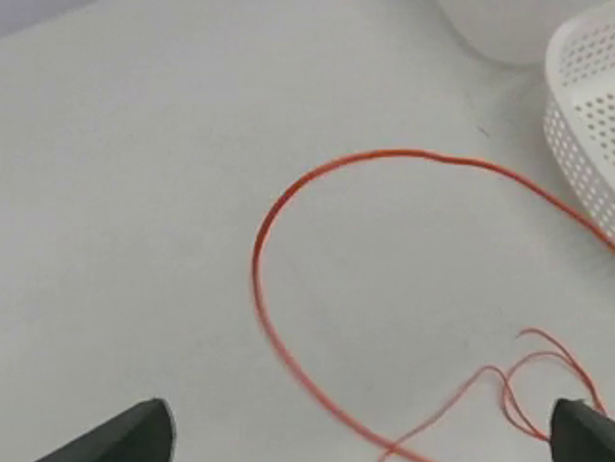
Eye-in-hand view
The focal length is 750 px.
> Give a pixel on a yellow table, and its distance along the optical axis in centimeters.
not visible
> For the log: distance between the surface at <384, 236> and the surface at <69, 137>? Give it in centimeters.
27.6
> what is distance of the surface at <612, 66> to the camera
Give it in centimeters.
69.0
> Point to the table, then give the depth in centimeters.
<209, 453>, 53.1 cm
